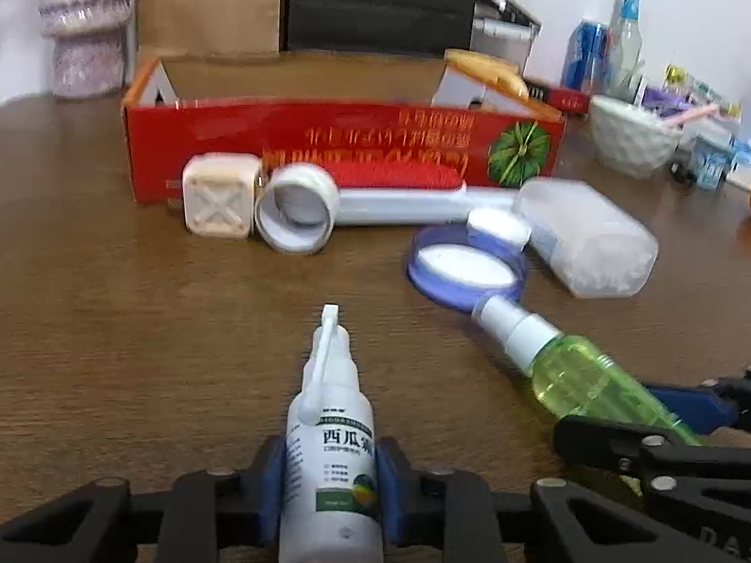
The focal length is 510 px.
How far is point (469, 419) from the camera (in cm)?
19.7
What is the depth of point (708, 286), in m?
0.310
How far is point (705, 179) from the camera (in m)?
0.523
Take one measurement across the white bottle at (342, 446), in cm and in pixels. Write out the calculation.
True span ≈ 2.4 cm
Edge pixels: (286, 446), (373, 446)
Apparent span = 373 - 286 = 87 px
